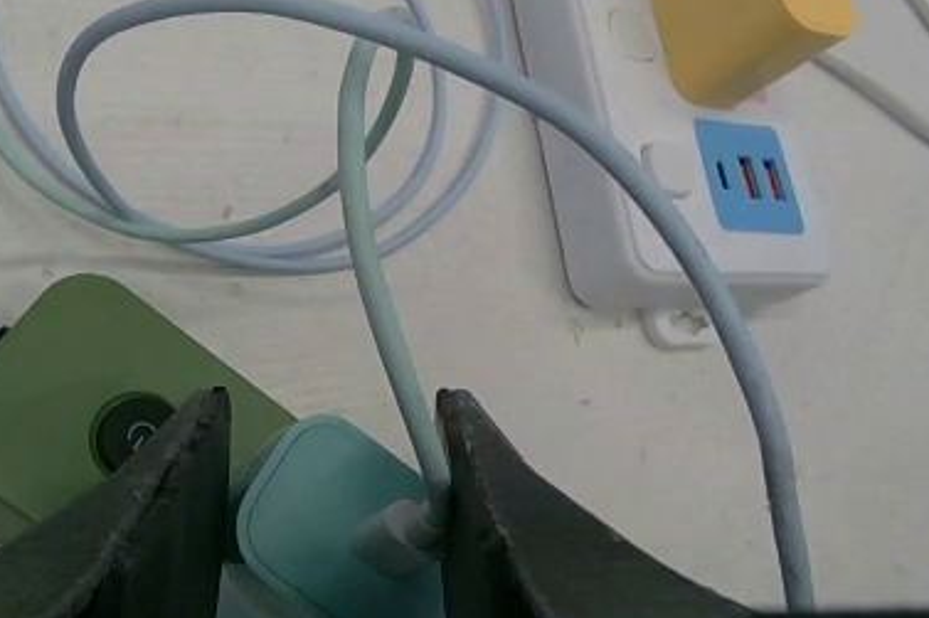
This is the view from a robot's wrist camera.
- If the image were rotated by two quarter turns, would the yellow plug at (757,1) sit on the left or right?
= left
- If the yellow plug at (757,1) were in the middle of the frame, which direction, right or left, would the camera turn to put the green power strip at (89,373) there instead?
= left
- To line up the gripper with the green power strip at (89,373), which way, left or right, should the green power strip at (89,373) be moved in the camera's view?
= right
